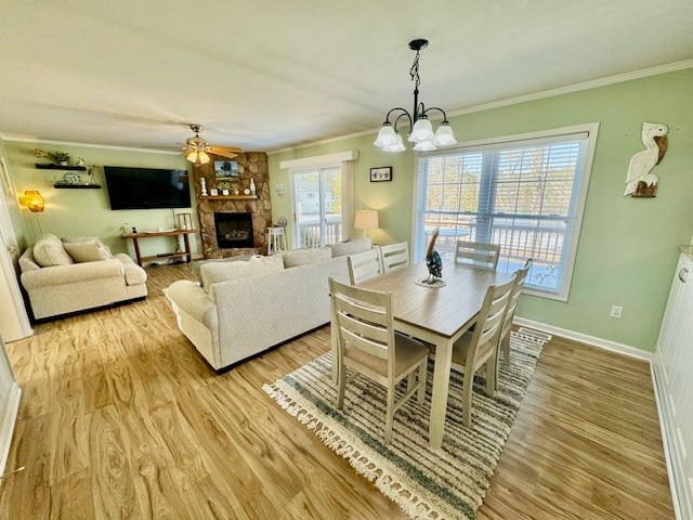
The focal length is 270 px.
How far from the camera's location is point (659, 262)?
7.28ft

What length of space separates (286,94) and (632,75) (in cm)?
290

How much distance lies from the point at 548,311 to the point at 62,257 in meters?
5.58

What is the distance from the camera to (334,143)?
4.55 m

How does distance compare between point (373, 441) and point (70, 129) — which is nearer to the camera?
point (373, 441)

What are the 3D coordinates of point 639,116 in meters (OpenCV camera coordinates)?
(2.36, -1.16, 2.17)

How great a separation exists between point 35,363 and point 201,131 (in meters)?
3.27

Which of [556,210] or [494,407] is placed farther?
[556,210]

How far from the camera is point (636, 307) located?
2359mm

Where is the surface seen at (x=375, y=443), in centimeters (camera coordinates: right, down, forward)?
(17, 107, 156)

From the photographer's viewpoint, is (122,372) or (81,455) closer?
(81,455)

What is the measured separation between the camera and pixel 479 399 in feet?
6.18

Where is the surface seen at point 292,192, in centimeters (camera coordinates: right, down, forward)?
(-111, -140, 556)

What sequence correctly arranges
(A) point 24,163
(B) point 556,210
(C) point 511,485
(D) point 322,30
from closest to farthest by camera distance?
(C) point 511,485
(D) point 322,30
(B) point 556,210
(A) point 24,163

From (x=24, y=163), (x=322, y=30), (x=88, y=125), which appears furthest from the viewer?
(x=24, y=163)

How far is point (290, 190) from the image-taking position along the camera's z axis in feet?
18.3

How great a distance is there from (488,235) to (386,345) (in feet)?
7.58

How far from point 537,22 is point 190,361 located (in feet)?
11.4

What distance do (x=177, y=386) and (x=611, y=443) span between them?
2.89 meters

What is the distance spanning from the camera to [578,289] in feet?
8.56

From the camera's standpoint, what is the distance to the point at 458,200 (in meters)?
3.29

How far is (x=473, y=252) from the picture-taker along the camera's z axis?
273 cm

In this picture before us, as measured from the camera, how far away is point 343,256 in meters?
2.95
